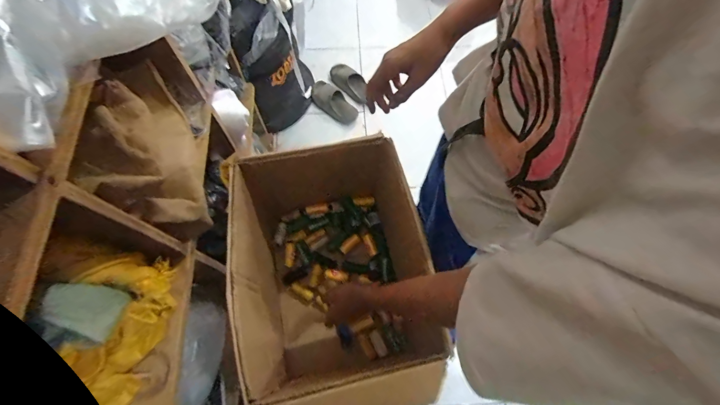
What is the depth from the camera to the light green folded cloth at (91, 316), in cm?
40.7
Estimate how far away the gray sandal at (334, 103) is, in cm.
149.5
